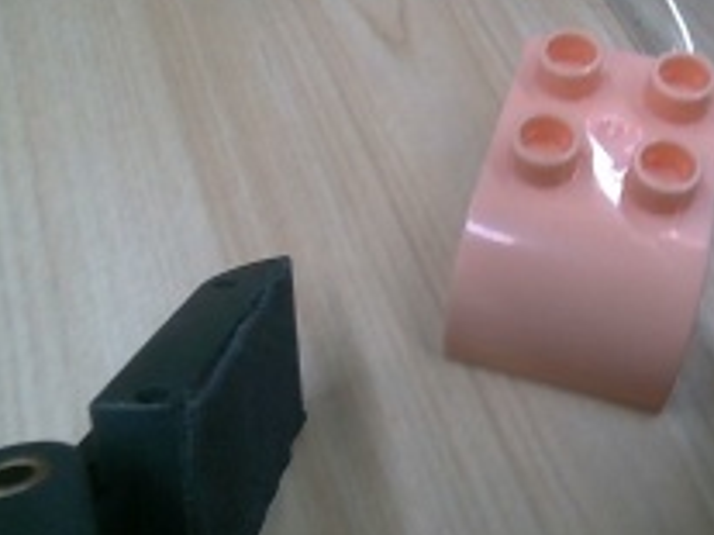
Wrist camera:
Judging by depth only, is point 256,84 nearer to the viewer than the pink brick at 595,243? No.
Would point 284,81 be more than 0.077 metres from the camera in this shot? Yes.
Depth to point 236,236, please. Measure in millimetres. 123 millimetres.
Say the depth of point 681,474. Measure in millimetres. 95 millimetres.
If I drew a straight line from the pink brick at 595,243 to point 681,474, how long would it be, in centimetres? 3.4 centimetres.
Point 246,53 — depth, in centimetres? 14.2 centimetres.
